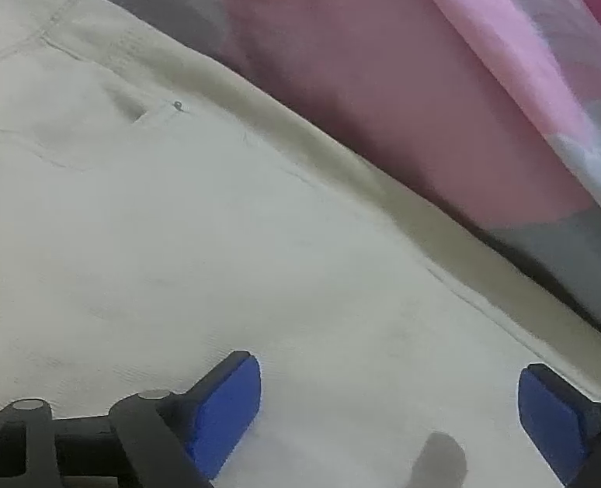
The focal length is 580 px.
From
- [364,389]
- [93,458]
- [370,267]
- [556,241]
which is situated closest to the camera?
[93,458]

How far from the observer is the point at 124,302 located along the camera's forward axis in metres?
0.145

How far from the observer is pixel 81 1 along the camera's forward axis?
0.792ft

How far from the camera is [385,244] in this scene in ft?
0.773

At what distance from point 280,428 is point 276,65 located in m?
0.183

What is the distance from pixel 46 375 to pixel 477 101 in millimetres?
196

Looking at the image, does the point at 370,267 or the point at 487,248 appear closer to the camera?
the point at 370,267

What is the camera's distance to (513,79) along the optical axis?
0.221 meters

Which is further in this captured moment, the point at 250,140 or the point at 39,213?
the point at 250,140

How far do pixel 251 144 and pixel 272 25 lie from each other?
0.206 ft

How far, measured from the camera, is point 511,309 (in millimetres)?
243

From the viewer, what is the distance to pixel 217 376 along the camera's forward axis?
0.117 metres

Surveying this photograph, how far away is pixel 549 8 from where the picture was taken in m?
0.215

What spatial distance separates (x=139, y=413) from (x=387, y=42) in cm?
19.6

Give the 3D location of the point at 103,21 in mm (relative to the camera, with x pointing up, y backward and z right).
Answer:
(98, -241, -92)

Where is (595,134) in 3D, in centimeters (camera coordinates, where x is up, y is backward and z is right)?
(4.6, -21.8, 12.1)

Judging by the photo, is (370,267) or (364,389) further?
(370,267)

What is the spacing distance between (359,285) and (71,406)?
119 mm

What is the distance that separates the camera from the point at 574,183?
0.756 feet

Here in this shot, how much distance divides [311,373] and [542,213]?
0.147m

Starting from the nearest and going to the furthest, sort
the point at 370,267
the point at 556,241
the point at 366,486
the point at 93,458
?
the point at 93,458, the point at 366,486, the point at 370,267, the point at 556,241

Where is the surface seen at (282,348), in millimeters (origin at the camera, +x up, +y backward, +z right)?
(-28, -155, -5)

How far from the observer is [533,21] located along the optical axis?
0.716 feet
